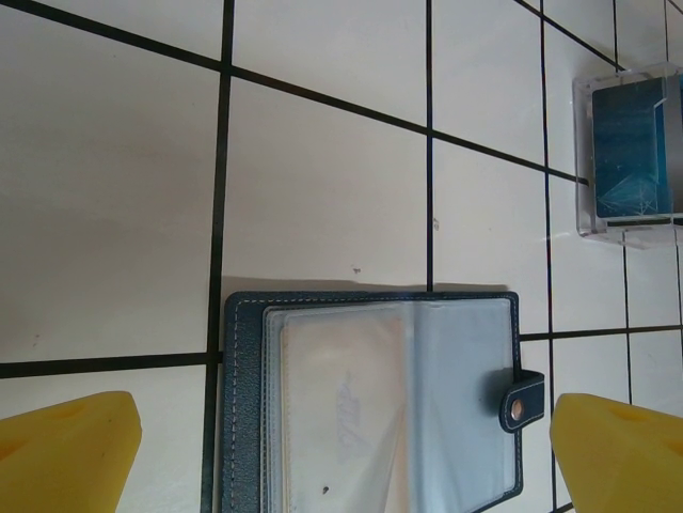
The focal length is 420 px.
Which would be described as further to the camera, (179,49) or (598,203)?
(598,203)

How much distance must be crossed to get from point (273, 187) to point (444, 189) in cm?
9.1

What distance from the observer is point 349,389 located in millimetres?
156

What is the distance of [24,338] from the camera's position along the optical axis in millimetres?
112

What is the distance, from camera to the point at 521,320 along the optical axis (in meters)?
0.23

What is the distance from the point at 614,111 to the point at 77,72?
0.30 metres

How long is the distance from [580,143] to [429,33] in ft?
0.47

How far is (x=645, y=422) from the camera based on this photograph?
74mm

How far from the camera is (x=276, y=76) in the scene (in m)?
0.16

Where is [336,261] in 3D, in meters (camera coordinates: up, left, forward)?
(-0.001, 0.001, 0.168)

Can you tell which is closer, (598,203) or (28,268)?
(28,268)

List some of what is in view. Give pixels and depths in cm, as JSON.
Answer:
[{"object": "pale card", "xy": [336, 412], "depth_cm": 15.2}, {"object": "blue card", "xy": [630, 144], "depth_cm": 26.4}]

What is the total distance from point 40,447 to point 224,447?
74 millimetres

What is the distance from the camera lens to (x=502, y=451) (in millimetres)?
205

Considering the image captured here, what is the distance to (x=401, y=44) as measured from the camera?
7.71 inches

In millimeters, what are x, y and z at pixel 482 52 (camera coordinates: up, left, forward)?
(113, -78, 229)

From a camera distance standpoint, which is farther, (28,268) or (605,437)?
(28,268)

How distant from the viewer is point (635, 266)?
0.32 meters
